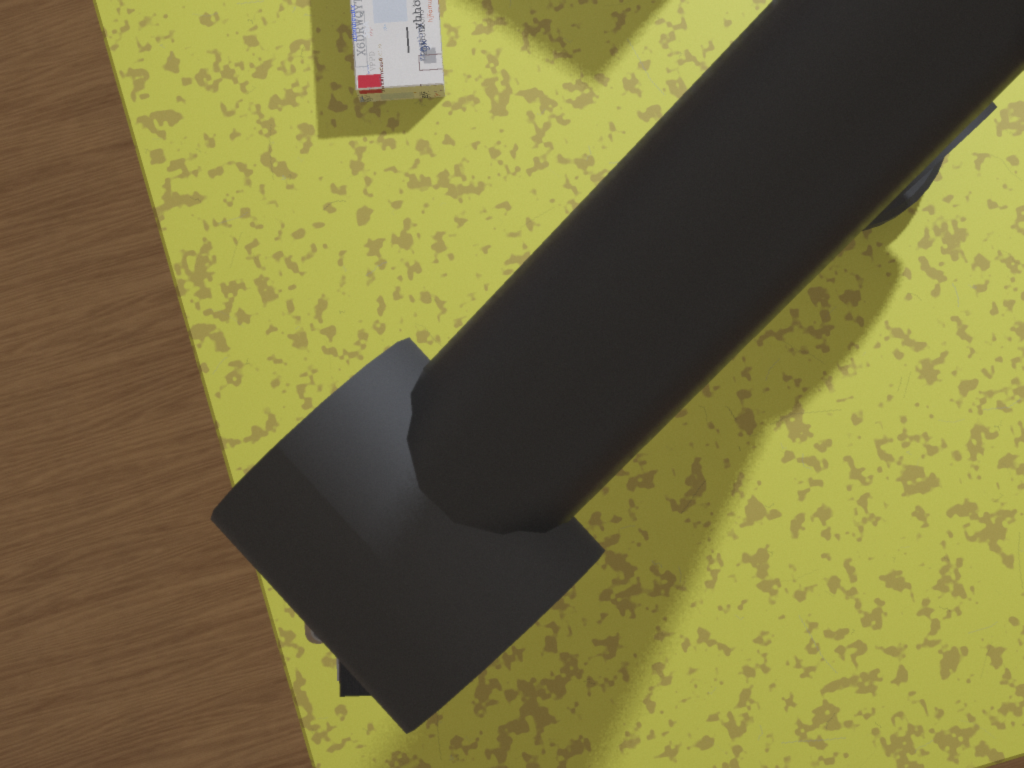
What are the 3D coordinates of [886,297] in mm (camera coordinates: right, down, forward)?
(209, -48, 1334)

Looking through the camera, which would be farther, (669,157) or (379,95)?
(379,95)

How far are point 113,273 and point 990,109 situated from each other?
47.86 inches

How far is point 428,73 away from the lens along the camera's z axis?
1299 mm

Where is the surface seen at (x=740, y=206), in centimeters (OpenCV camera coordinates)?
(6.4, -4.9, 66.7)

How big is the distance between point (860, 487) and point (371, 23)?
0.371 m

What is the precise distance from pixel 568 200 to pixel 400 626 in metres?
0.655

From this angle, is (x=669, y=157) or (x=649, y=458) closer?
(x=669, y=157)

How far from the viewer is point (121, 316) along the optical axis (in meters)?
2.237

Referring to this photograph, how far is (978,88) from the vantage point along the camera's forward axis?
0.658m

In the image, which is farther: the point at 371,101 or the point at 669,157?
the point at 371,101

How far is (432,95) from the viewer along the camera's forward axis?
133.2 centimetres

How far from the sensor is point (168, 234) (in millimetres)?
1335

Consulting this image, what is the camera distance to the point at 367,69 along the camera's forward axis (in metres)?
1.299

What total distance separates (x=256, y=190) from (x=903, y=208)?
35.8 centimetres

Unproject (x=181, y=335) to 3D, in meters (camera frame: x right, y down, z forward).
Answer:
(-0.309, -0.045, 2.236)

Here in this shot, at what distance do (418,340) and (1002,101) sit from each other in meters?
0.353

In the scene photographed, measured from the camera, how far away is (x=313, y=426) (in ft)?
2.320

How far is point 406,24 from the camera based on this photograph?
1.300 metres

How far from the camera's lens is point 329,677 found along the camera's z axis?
1323 millimetres

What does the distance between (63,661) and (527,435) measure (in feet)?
5.249
